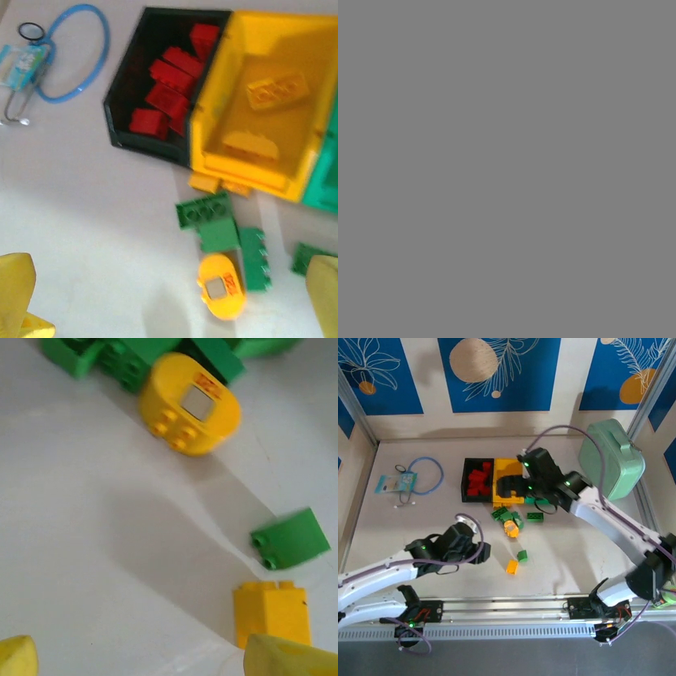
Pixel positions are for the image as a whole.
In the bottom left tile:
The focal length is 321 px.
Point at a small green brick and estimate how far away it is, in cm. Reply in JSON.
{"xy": [289, 540], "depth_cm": 20.8}
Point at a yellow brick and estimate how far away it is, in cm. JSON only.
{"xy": [272, 613], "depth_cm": 18.6}
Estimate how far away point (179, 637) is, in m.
0.199
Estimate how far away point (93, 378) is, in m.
0.210
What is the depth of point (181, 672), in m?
0.195
